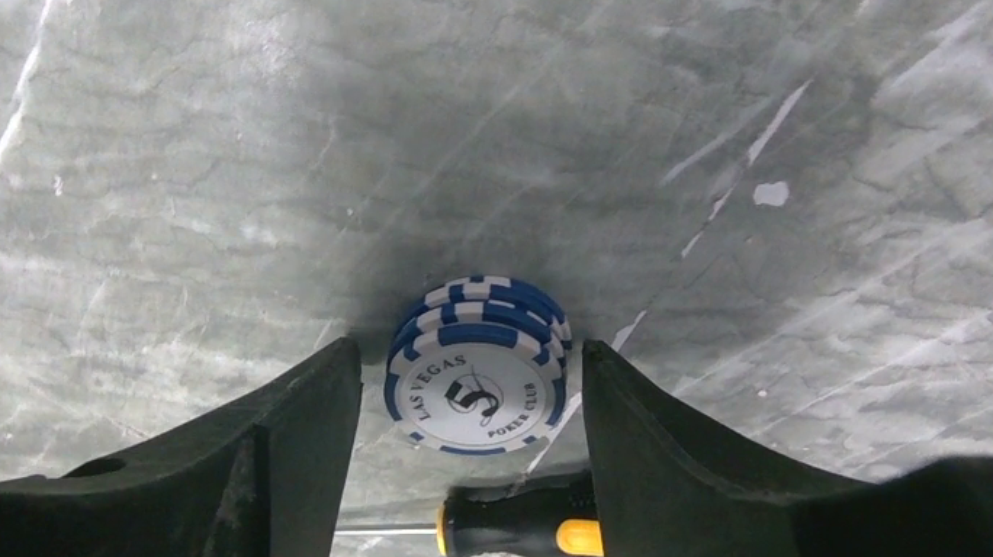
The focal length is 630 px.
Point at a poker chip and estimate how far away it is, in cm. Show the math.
Pixel: (473, 393)
Edges: (386, 377), (564, 377)
Size in pixels = 564 - 386 = 178 px
Actual size ~ 3.7 cm
Distance from the camera = focal length * actual size / size in pixels = 630 * 3.7 / 178 = 13.1 cm
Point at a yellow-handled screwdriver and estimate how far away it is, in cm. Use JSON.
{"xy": [529, 521], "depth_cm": 17.2}
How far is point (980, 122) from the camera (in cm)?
11.7
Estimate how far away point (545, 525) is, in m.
0.171
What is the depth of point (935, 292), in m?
0.141
